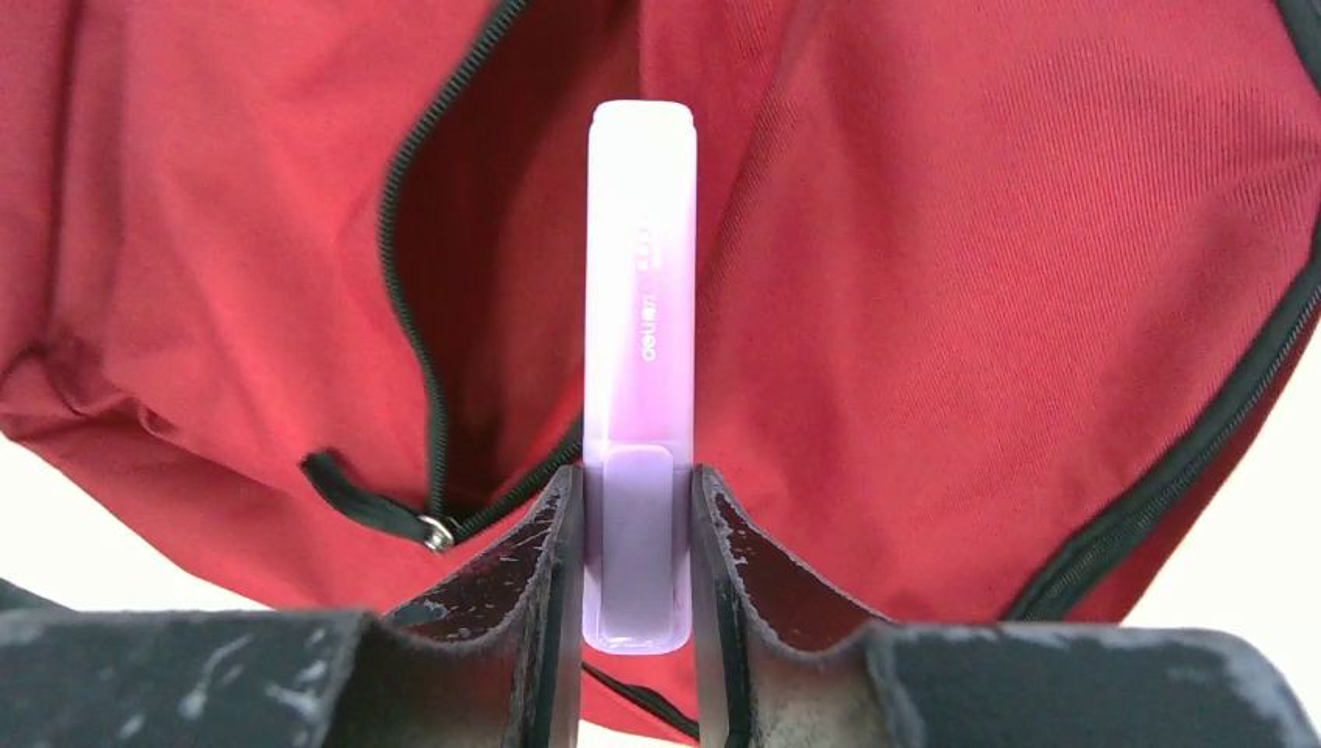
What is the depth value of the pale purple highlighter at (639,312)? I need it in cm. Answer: roughly 13.7 centimeters
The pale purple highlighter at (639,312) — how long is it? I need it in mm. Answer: roughly 112 millimeters
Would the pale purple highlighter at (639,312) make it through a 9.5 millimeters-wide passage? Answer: no
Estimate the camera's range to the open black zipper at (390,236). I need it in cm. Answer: roughly 17.6 centimeters
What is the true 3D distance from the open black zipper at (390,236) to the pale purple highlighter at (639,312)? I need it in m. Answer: roughly 0.081 meters
